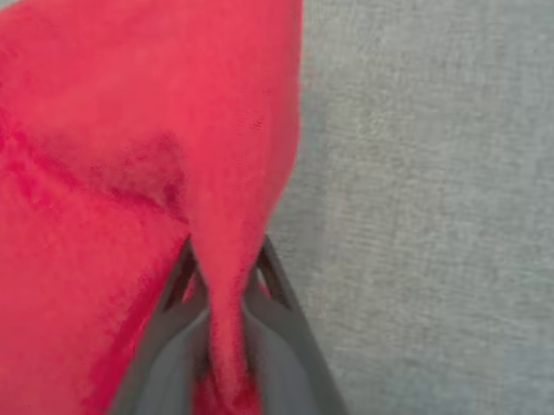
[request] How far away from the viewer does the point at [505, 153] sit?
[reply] 15.6 centimeters
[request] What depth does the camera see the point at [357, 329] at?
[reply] 14.4 centimeters
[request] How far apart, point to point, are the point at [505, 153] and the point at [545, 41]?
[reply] 4.4 centimeters
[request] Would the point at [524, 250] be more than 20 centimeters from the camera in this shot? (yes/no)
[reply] No
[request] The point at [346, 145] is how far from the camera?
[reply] 15.8 centimeters
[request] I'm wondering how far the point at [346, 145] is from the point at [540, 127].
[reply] 6.0 centimeters
